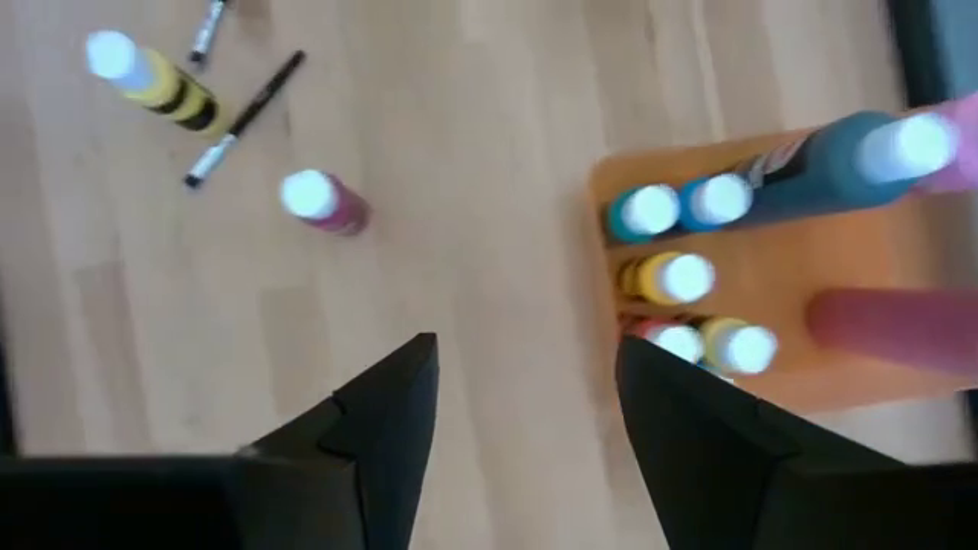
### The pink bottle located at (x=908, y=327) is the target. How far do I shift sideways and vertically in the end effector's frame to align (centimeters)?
It's 24.3 cm to the right and 8.0 cm down.

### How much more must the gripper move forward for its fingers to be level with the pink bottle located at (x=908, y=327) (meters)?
0.170 m in the pointing direction.

